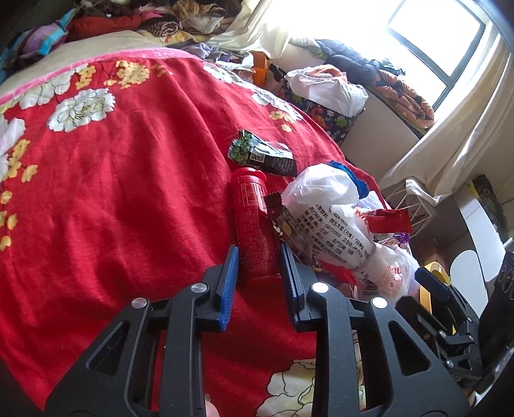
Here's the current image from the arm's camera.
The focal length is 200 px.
Operator: Can you work out the 3D position of the red bottle relative to the camera? Please use x right, y up, z forward and give the numbers in metres.
Robot: (-0.002, -0.014, 0.132)
Operator: Where in 3D space is the brown snack wrapper, relative to the camera? Use the camera axes x right, y up, z forward and give the answer in metres.
Robot: (0.017, -0.011, 0.130)
Operator: Identify the dark green snack packet and give its position relative to the camera as x, y, z in metres, using the axes x right, y up, z forward.
Robot: (0.005, 0.049, 0.188)
